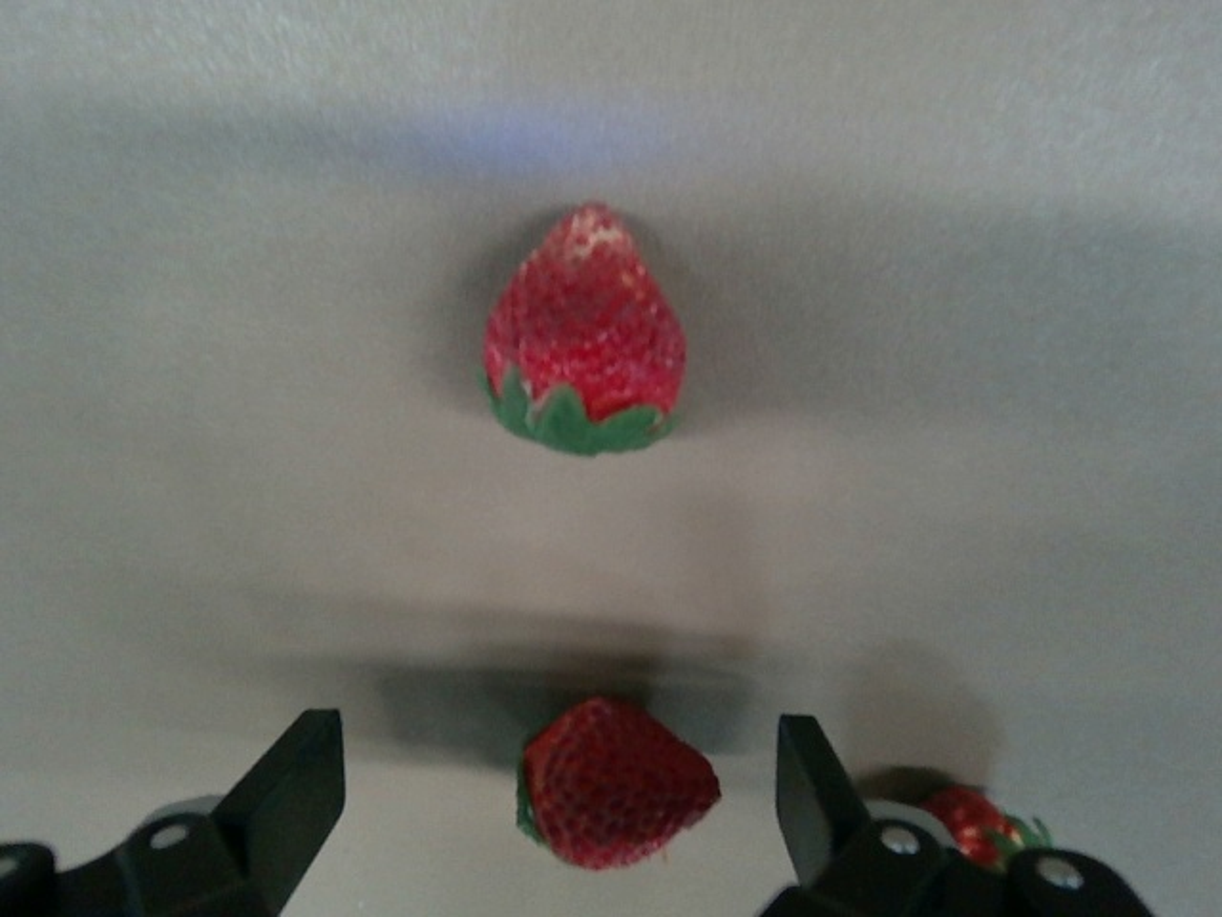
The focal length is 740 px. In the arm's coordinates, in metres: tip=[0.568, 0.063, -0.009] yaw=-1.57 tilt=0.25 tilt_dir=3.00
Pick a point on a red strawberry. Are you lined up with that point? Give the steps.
Red strawberry: pixel (613, 784)
Spot straight below the gripper: (567, 730)
Offset right in the picture ≈ 0.011 m
Offset up in the picture ≈ 0.009 m (as if seen from straight overhead; perspective puts the point's pixel below the landing spot)
Picture right, in the arm's axes = (cos(yaw), sin(yaw)) = (cos(-1.57), sin(-1.57)) = (0.001, -1.000)
Picture up, in the arm's axes = (-sin(yaw), cos(yaw)) = (1.000, 0.001)
Move = offset right × picture right + offset up × picture up = 0.011 × (0.001, -1.000) + 0.009 × (1.000, 0.001) = (0.009, -0.011) m
Goal = tip + move = (0.568, 0.063) + (0.009, -0.011) = (0.577, 0.052) m
Distance to move = √(0.009² + (-0.011)²) = 0.014 m
Lined up (within 0.02 m)? 0.014 < 0.02, so yes
